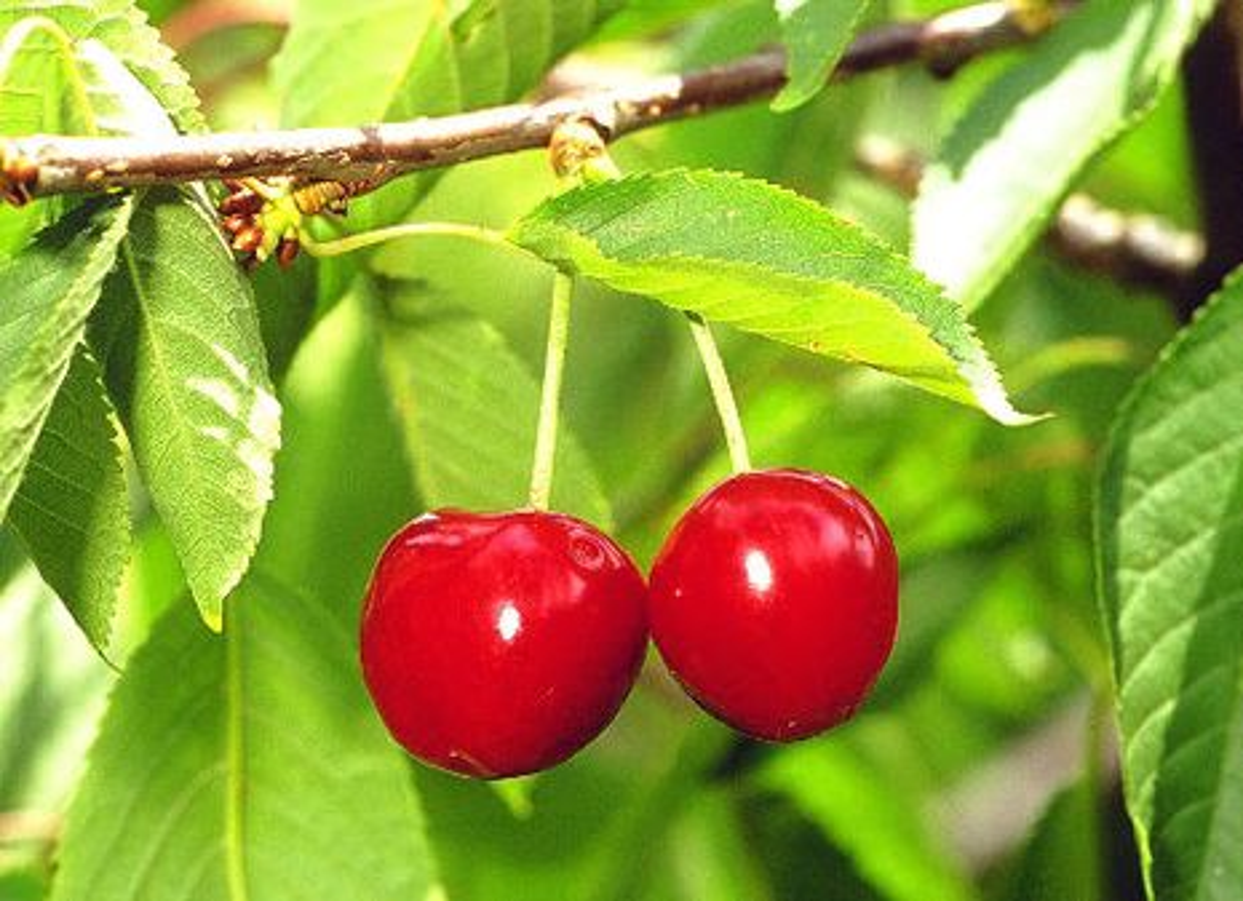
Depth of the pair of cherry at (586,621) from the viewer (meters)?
0.277m
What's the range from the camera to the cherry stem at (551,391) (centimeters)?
29.0cm
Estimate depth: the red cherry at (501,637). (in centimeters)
27.6cm
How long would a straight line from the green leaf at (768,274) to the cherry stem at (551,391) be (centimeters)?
3.3cm
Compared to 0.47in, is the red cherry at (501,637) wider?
yes
